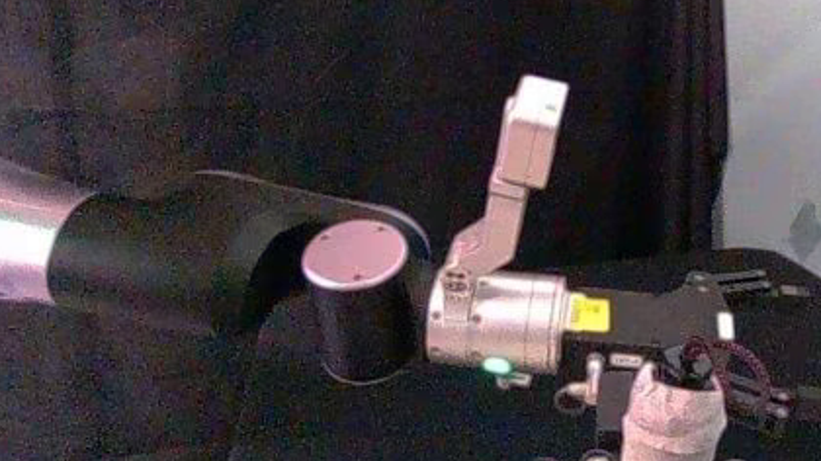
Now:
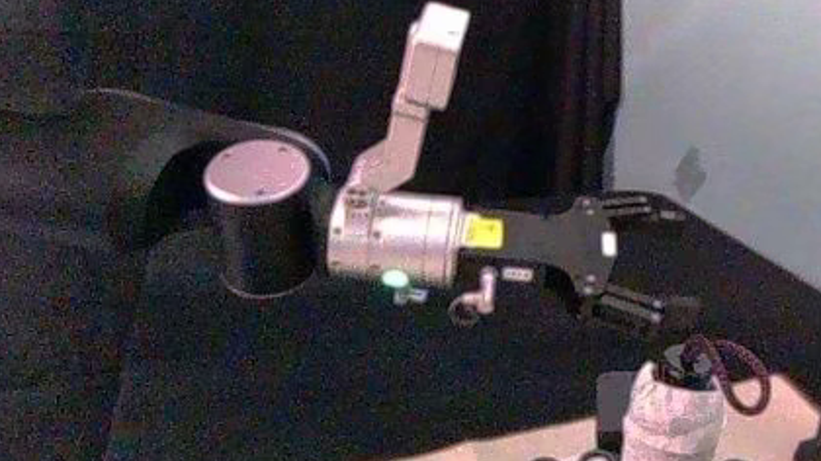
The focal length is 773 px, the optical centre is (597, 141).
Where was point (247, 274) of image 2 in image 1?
[346, 360]
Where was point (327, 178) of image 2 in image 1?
[426, 257]
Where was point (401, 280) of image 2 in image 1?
[503, 366]
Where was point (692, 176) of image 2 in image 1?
[810, 233]
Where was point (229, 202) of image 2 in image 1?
[326, 287]
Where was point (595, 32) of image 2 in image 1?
[699, 83]
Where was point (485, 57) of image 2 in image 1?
[584, 118]
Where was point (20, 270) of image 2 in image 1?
[147, 338]
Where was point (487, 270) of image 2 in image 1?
[594, 357]
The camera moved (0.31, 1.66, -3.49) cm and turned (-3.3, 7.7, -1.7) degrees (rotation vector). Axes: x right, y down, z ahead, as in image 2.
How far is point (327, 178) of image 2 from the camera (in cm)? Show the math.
Same point in image 1: (426, 257)
Lens distortion: small
Without the rotation = (426, 257) rotated by (3.3, -7.7, 1.7) degrees = (312, 209)
Parallax in y = 209 - 178 = 31 px
Pixels from centre = 209 - 141 = 68 px
Depth = (focal length × move down - pixels from centre × move ahead) / parallax = (773 × 1.66 - 68 × (-3.49)) / 31 = (1283.18 - (-237.32)) / 31 = 1520.5 / 31 = 49.0 cm
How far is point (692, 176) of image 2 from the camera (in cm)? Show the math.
Same point in image 1: (810, 233)
Lens distortion: small
Without the rotation = (810, 233) rotated by (3.3, -7.7, 1.7) degrees = (699, 191)
Parallax in y = 191 - 176 = 15 px
Pixels from centre = 191 - 141 = 50 px
Depth = (focal length × move down - pixels from centre × move ahead) / parallax = (773 × 1.66 - 50 × (-3.49)) / 15 = (1283.18 - (-174.5)) / 15 = 1457.68 / 15 = 97.2 cm
